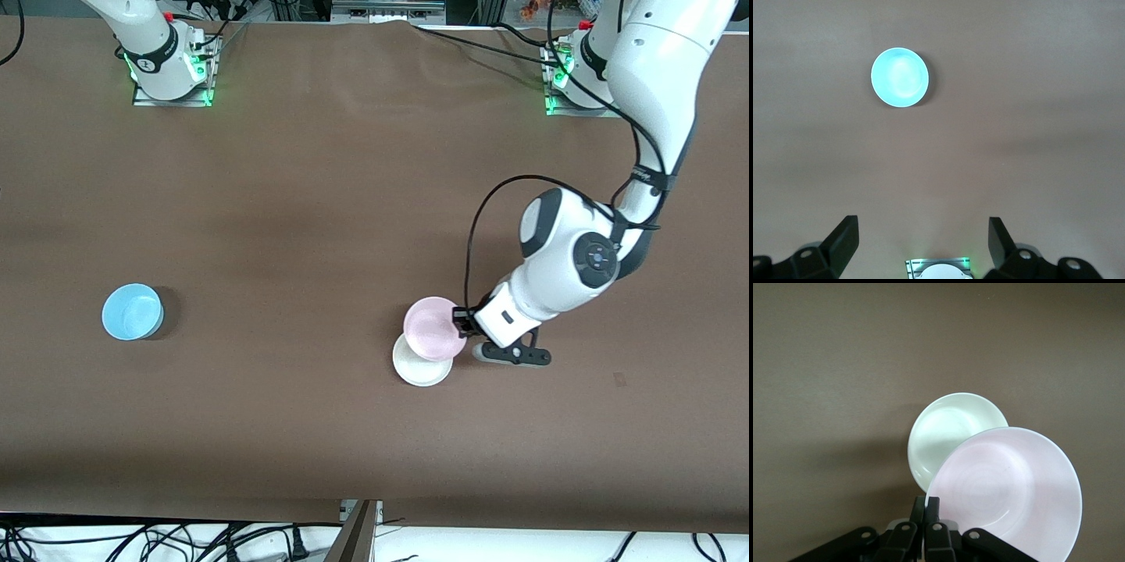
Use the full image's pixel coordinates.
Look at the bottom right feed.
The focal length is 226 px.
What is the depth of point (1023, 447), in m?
0.18
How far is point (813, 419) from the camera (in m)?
0.23
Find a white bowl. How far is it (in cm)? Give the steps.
Position in the image: (948, 437)
Edges: (908, 463), (987, 399)
Size in the image = √((987 − 908)² + (463 − 399)²) = 102 px
Physical size ≈ 11.7 cm
Depth = focal length × physical size / size in the image = 226 × 11.7 / 102 = 25.9 cm
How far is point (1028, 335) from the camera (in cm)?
31.6
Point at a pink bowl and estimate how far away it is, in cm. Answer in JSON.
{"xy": [1006, 489], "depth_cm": 19.6}
